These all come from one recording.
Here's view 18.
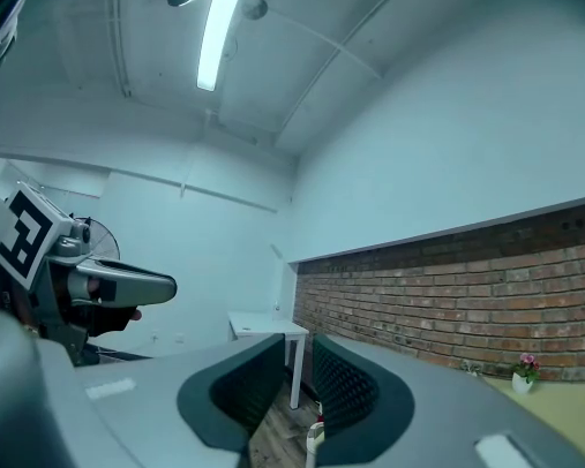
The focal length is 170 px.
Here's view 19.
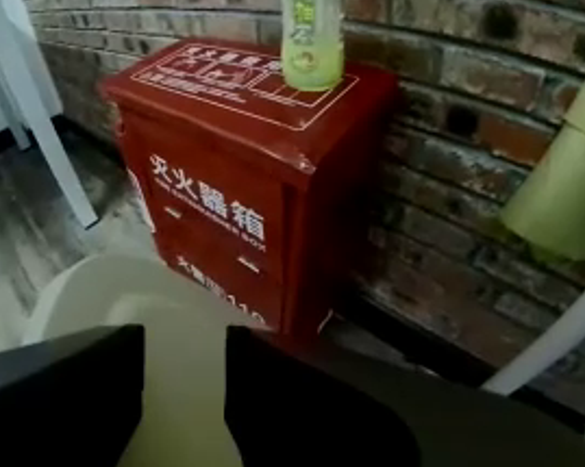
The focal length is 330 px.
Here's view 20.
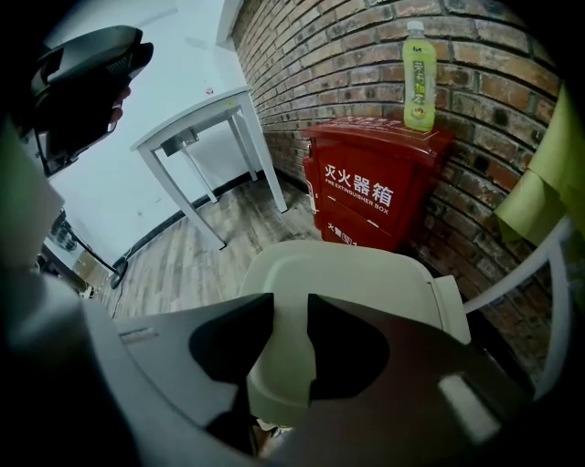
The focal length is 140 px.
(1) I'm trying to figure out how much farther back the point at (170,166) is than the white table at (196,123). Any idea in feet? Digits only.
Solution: 1.8
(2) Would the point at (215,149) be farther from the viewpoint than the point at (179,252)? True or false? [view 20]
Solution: True.
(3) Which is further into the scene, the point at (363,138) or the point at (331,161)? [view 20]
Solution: point at (331,161)
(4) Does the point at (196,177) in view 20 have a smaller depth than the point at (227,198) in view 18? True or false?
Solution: True.
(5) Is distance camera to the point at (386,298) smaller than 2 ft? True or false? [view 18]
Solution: False.
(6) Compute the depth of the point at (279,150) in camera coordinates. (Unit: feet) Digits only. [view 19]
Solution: 0.9
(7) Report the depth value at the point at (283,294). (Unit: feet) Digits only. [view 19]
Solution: 1.5
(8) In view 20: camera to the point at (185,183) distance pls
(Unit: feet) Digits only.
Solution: 3.8
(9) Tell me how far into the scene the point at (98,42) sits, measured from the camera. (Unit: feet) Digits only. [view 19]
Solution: 2.2
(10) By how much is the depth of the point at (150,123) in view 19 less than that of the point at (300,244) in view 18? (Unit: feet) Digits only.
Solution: 5.2
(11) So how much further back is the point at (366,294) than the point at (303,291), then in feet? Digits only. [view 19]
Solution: 0.8
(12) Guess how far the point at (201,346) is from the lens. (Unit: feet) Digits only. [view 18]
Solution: 5.3
